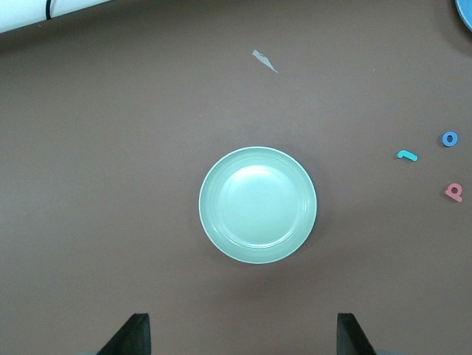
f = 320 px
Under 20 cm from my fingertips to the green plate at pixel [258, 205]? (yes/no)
No

